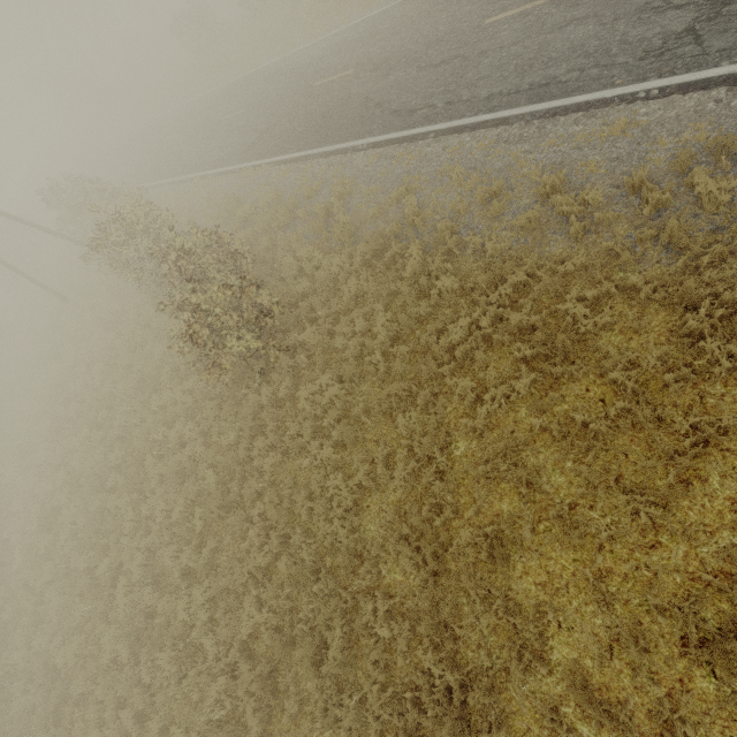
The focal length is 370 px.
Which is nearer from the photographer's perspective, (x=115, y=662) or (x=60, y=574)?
(x=115, y=662)

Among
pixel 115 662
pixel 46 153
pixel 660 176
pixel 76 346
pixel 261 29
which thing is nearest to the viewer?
pixel 660 176

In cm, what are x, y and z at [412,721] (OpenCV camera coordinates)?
(63, 504, 526)

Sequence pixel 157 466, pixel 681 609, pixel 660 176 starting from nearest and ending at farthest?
pixel 681 609 < pixel 660 176 < pixel 157 466

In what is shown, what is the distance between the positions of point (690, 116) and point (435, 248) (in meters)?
4.95

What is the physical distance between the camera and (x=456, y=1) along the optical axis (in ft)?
38.7

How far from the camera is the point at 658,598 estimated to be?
4.36 metres

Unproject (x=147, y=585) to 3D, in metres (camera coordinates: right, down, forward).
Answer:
(-5.60, 5.51, 9.36)

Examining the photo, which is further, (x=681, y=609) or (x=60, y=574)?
(x=60, y=574)

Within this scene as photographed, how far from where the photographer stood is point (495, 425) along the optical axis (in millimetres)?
6469

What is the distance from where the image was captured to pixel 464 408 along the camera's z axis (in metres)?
6.89

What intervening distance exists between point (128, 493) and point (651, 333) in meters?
13.1

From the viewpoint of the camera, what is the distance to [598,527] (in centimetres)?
519

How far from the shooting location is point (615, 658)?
461 centimetres

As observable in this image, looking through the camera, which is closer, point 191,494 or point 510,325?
point 510,325

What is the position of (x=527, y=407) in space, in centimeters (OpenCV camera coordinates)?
(258, 62, 597)

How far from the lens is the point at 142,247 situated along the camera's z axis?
40.8 ft

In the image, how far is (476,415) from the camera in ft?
22.1

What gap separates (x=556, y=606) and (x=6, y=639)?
16126 millimetres

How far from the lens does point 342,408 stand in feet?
26.8

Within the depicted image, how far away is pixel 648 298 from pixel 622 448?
249 cm

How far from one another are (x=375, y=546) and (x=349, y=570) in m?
0.68

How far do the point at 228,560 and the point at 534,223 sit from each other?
9.73 meters
